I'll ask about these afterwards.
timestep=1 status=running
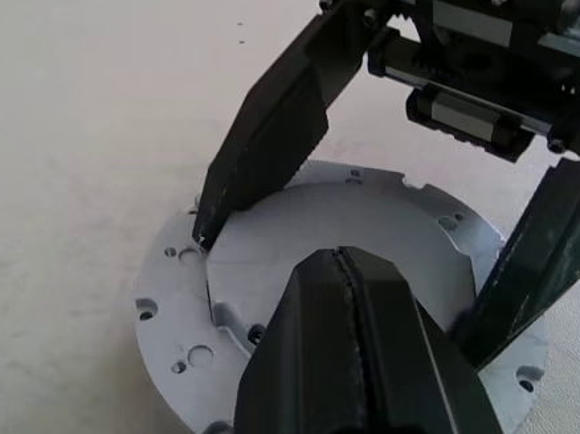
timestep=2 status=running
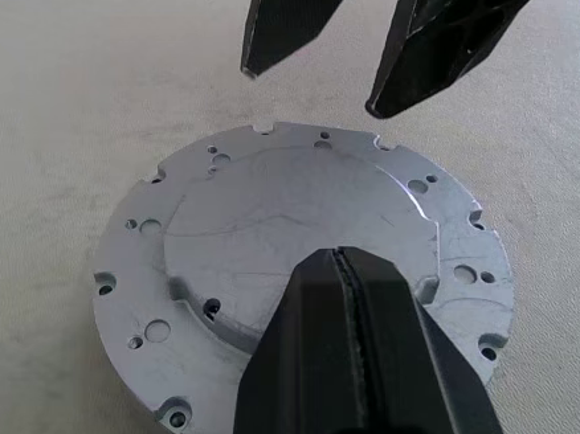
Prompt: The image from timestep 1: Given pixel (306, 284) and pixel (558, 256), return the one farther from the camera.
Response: Pixel (558, 256) is deeper.

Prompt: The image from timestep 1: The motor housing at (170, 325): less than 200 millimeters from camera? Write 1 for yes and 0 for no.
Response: 1

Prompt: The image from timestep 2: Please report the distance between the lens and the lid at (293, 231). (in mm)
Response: About 117 millimeters from the camera.

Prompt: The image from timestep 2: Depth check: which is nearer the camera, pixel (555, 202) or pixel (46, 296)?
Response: Should be pixel (46, 296).

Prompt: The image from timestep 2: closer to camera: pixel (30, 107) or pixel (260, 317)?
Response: Going with pixel (260, 317).

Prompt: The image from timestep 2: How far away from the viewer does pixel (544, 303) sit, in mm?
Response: About 155 millimeters from the camera.

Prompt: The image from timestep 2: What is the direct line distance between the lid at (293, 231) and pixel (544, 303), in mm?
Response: It's about 88 millimeters.

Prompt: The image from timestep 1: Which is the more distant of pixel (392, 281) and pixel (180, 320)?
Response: It would be pixel (180, 320).

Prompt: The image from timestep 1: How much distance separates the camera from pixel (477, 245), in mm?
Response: Somewhere near 130 millimeters.

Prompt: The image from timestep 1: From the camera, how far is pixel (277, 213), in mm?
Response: Roughly 131 millimeters from the viewpoint.

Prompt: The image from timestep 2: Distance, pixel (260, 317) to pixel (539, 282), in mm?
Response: Roughly 103 millimeters in a straight line.

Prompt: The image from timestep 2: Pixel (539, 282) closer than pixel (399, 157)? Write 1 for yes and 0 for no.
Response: 0

